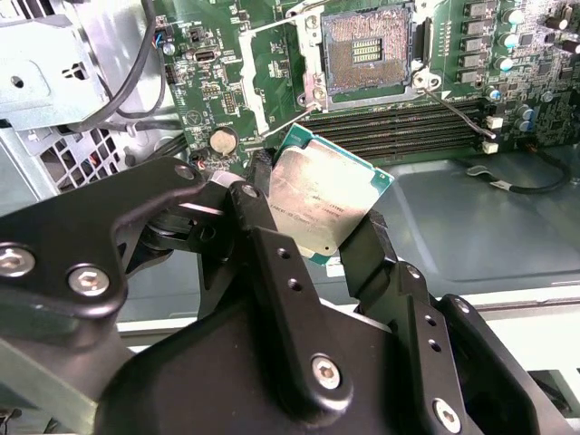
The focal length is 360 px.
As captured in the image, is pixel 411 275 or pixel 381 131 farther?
pixel 381 131

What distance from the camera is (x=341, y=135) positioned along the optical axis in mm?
277

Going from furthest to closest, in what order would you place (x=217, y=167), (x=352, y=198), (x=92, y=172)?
(x=217, y=167) → (x=92, y=172) → (x=352, y=198)

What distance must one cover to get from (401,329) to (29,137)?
0.737ft

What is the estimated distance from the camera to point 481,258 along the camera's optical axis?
0.662ft

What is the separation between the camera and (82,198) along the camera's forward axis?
81mm

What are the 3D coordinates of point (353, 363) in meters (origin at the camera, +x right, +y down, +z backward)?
(0.014, 0.032, -0.078)

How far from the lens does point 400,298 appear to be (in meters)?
0.11

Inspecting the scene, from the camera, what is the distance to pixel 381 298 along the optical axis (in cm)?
11.7

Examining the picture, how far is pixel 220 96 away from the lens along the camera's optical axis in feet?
0.87

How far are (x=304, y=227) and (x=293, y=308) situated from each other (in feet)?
0.25

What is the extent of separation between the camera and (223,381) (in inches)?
2.44

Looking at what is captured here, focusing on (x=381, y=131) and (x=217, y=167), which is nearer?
(x=381, y=131)

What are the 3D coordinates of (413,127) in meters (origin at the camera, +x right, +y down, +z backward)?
(0.095, -0.067, -0.272)

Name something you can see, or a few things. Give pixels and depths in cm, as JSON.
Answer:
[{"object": "green board", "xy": [213, 101], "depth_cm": 26.6}, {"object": "cpu", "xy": [322, 204], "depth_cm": 14.6}]

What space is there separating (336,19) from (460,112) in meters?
0.12

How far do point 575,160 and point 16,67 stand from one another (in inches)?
13.90

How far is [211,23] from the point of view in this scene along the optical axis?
9.29 inches
